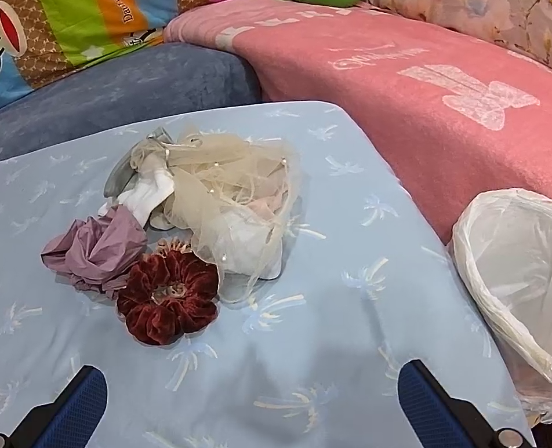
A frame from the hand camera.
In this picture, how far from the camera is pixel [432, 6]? The estimated depth of pixel [432, 6] from the camera is 95.5 cm.
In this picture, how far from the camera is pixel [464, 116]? The estimated depth of pixel [464, 116] from the camera is 45.5 cm.
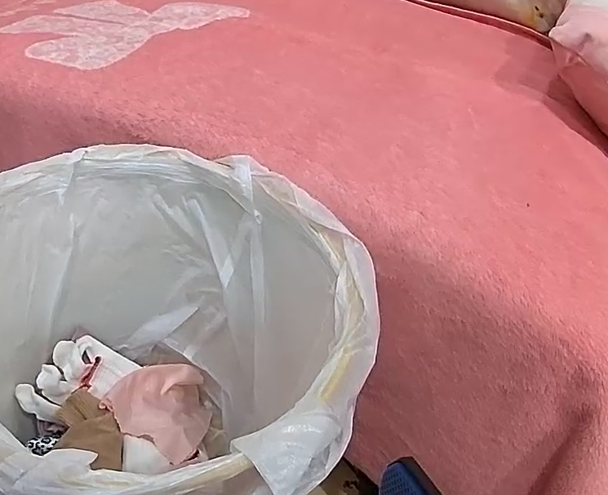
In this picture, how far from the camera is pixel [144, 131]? The estimated depth of pixel [144, 131] from the camera is 34.9 cm.
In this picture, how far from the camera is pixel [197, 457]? The estimated depth of pixel [197, 457] from the camera is 35.4 cm.
